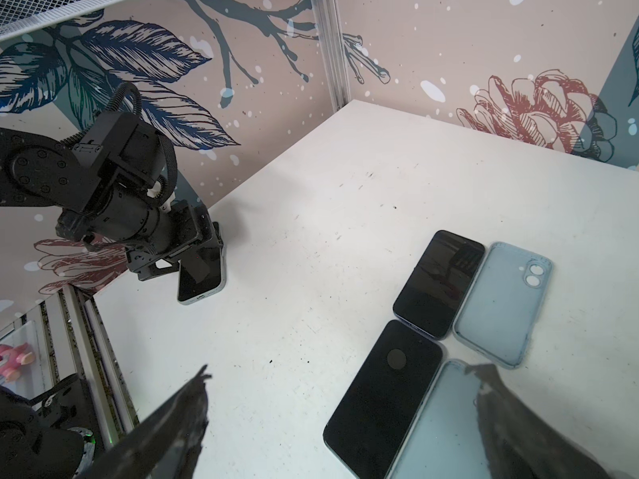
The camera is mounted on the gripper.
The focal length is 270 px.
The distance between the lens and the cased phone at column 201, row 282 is 452 millimetres.
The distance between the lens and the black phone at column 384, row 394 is 287 millimetres.
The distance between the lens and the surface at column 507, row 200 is 402 millimetres.
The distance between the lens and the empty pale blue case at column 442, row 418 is 265 millimetres.
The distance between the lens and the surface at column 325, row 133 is 650 millimetres.
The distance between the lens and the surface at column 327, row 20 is 626 millimetres.
